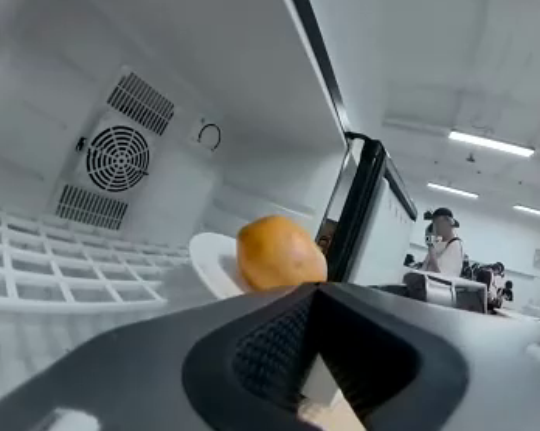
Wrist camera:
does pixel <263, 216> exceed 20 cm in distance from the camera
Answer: yep
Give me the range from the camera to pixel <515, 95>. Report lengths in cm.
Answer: 184.9 cm
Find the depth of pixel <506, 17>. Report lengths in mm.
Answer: 1074 mm
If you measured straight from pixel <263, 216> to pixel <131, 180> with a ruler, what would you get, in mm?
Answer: 189 mm
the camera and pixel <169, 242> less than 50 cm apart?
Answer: yep
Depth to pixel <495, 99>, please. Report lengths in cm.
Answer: 214.0 cm
